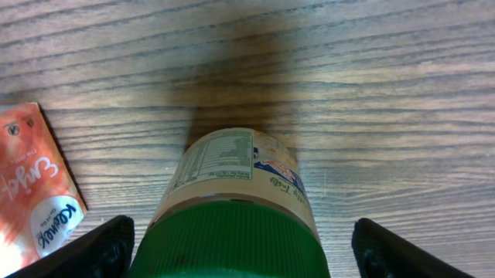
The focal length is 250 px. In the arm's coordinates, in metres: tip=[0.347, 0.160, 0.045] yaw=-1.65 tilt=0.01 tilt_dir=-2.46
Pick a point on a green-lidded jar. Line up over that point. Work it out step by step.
Green-lidded jar: pixel (236, 194)
Spot straight below the gripper: (244, 161)
Error right in the image ≈ -0.003 m
Error up in the image ≈ 0.022 m, after correcting for the viewing angle (in raw pixels, the point is below the landing spot)
Image right, in the arm's axes = (cos(yaw), sin(yaw)) = (cos(-1.65), sin(-1.65)) = (-0.079, -0.997)
Image up, in the arm's axes = (-sin(yaw), cos(yaw)) = (0.997, -0.079)
Move = error right · image right + error up · image up = -0.003 · (-0.079, -0.997) + 0.022 · (0.997, -0.079) = (0.022, 0.001) m
Target = tip + move = (0.347, 0.160) + (0.022, 0.001) = (0.369, 0.161) m
Length of the move = √(0.022² + 0.001²) = 0.022 m
Lined up to begin with (within 0.02 m)? 0.022 ≥ 0.02, so no
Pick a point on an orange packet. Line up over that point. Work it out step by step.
Orange packet: pixel (35, 181)
Spot straight below the gripper: (244, 161)
Error right in the image ≈ -0.105 m
Error up in the image ≈ -0.001 m
Image right, in the arm's axes = (cos(yaw), sin(yaw)) = (cos(-1.65), sin(-1.65)) = (-0.079, -0.997)
Image up, in the arm's axes = (-sin(yaw), cos(yaw)) = (0.997, -0.079)
Move = error right · image right + error up · image up = -0.105 · (-0.079, -0.997) + (-0.001) · (0.997, -0.079) = (0.007, 0.105) m
Target = tip + move = (0.347, 0.160) + (0.007, 0.105) = (0.354, 0.265) m
Length of the move = √(0.007² + 0.105²) = 0.105 m
Lined up to begin with (within 0.02 m)? 0.105 ≥ 0.02, so no
